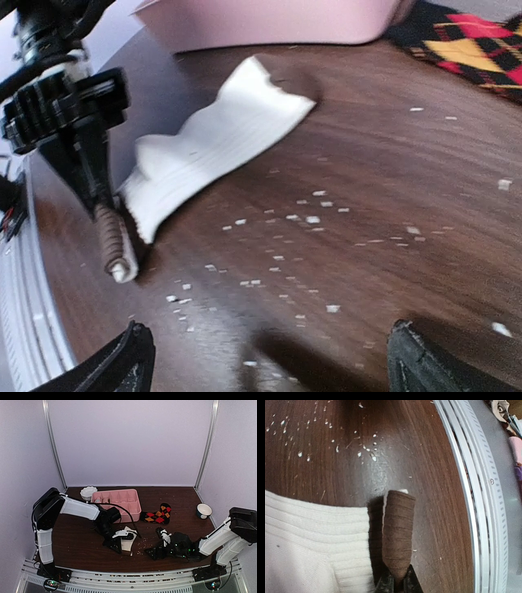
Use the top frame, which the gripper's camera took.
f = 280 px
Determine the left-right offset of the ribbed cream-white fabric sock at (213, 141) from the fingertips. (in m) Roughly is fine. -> Should be 0.04 m to the left.
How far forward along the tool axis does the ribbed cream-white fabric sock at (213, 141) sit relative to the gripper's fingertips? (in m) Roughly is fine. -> 0.13 m or so.
